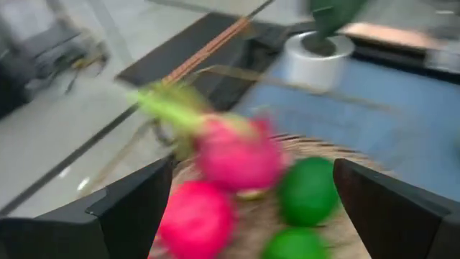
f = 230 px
From the end effector fingertips to the green lime at column 307, row 191 it is 14.3 centimeters.
